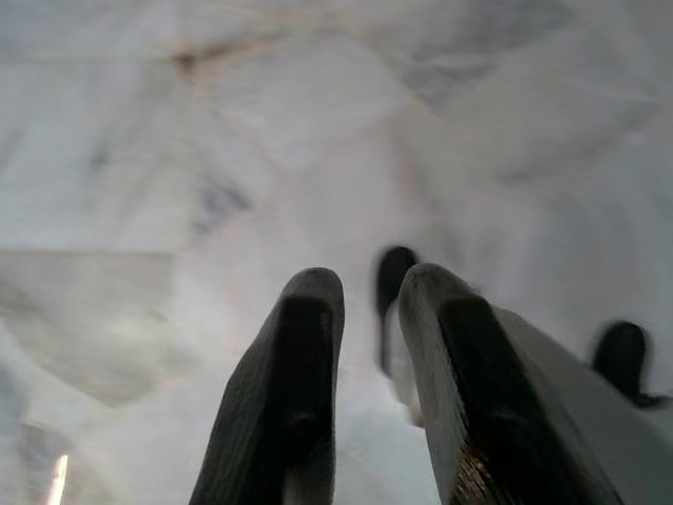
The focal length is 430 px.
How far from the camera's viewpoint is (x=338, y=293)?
0.10 metres

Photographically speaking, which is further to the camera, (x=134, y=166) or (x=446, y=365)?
(x=134, y=166)

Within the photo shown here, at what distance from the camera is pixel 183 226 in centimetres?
70.4

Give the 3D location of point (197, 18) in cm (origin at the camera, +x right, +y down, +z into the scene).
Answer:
(-24.9, -41.0, 74.9)

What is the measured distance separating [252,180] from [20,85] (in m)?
0.50

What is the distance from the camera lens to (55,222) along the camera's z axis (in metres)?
0.77

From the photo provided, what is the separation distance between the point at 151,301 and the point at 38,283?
0.760 ft

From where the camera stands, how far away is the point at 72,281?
29.63 inches

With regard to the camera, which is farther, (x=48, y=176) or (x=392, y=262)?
(x=48, y=176)

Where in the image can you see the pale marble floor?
(158, 158)

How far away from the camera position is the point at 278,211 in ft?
2.23

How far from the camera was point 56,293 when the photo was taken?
757 millimetres

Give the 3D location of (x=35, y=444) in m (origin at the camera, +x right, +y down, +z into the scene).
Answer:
(-0.518, 0.322, 0.735)

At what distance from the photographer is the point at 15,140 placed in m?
0.79

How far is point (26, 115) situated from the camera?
0.79m

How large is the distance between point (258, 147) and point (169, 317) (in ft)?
1.01

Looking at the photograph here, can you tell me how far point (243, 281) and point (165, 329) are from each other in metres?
0.16

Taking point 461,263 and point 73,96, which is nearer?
point 461,263
